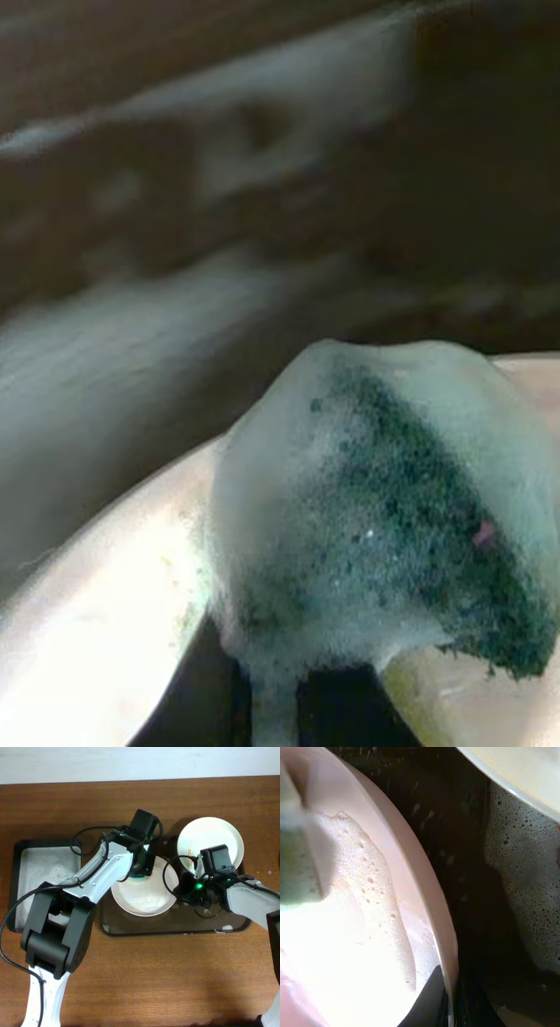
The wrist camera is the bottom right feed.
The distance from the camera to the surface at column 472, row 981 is 7.7 cm.
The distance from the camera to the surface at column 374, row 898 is 11.9 cm.
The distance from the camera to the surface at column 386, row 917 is 11.7 cm.
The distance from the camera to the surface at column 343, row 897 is 13.4 cm.
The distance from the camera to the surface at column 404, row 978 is 11.6 cm.
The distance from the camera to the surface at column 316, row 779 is 12.4 cm.
